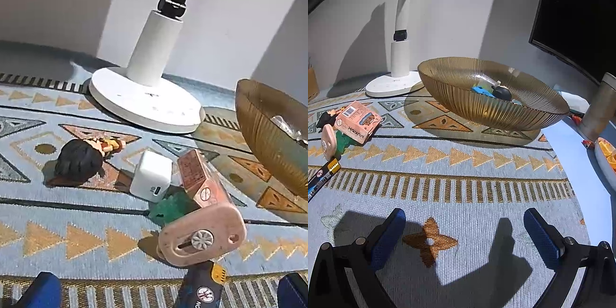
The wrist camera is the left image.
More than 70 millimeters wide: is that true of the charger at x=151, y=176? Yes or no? no
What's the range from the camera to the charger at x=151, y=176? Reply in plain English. The charger at x=151, y=176 appears at a camera distance of 8.5 inches.
